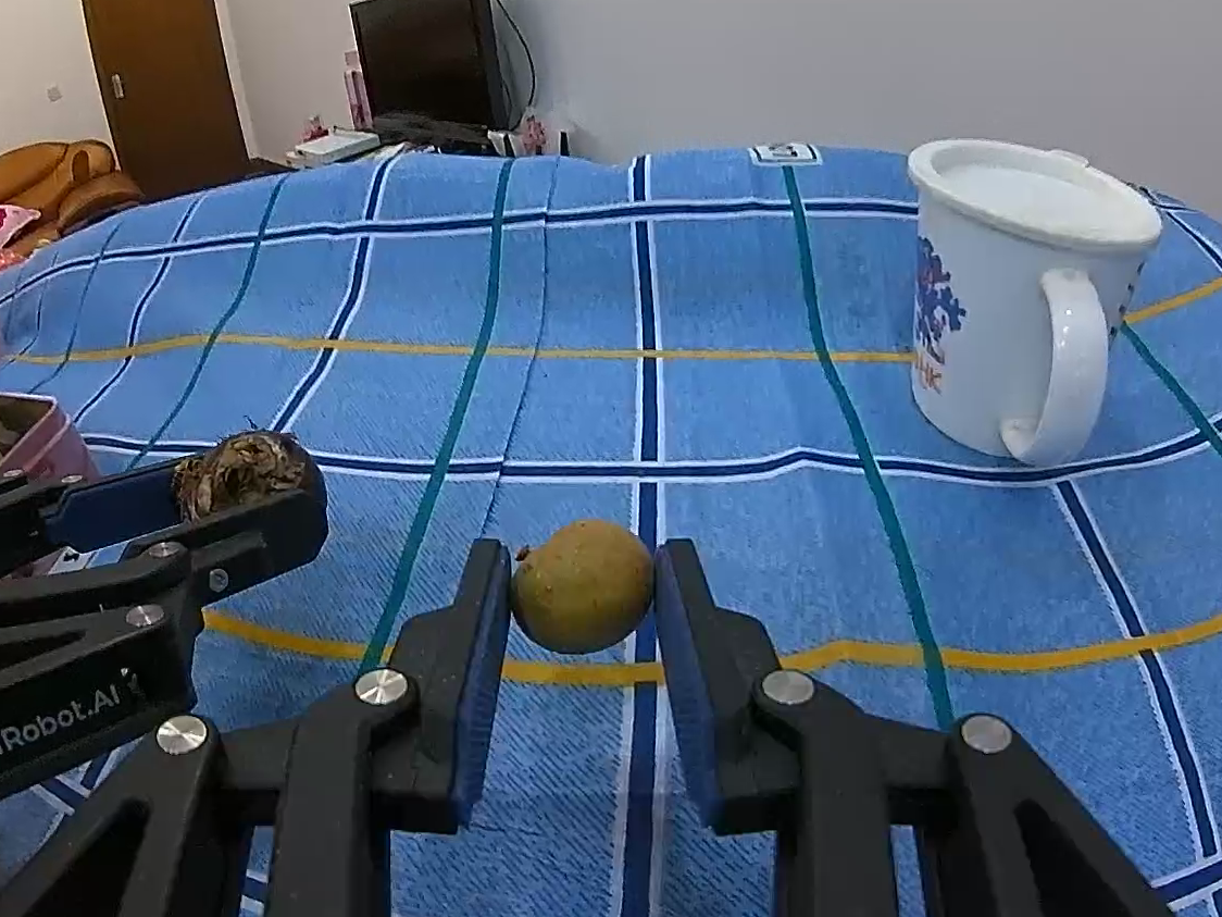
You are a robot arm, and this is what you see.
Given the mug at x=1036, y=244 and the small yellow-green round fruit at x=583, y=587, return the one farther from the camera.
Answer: the mug
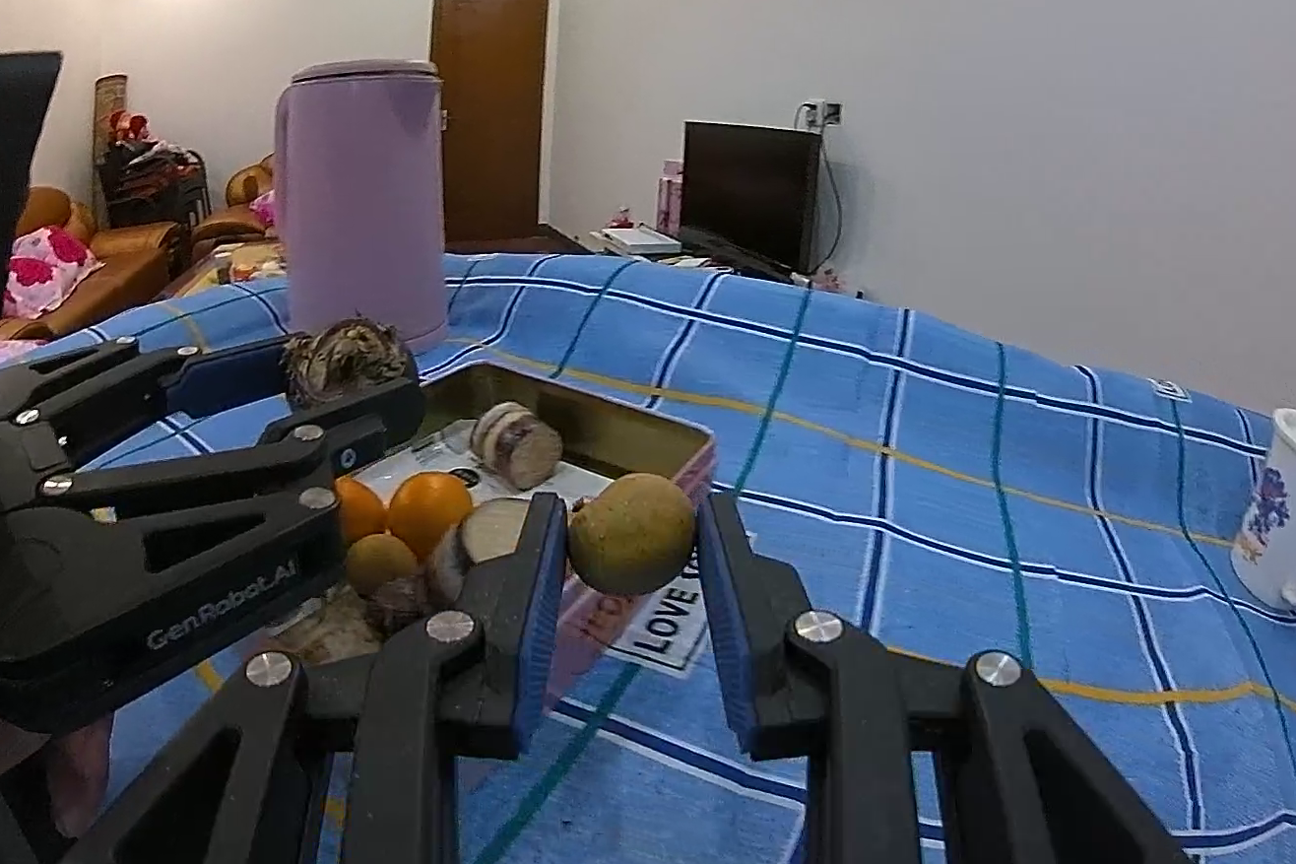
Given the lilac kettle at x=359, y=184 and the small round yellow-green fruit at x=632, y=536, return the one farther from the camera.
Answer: the lilac kettle
